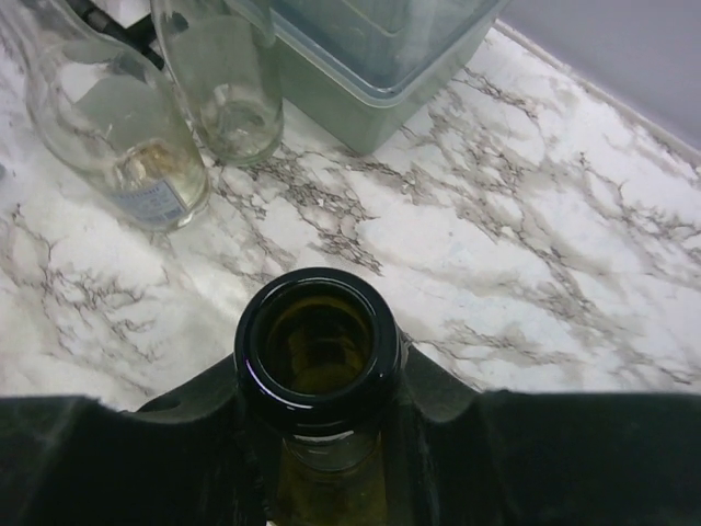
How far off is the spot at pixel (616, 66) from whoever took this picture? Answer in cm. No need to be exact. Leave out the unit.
47
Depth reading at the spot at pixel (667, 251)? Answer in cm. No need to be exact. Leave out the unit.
44
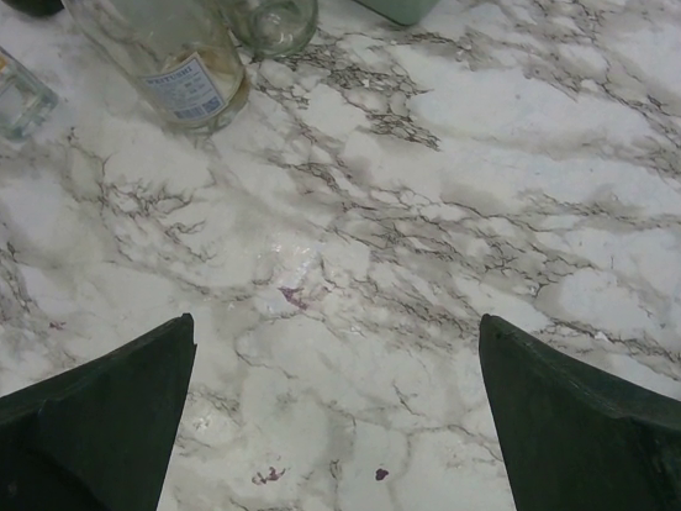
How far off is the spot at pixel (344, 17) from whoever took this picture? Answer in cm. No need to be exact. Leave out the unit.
45
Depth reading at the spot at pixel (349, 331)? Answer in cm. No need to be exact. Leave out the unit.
37
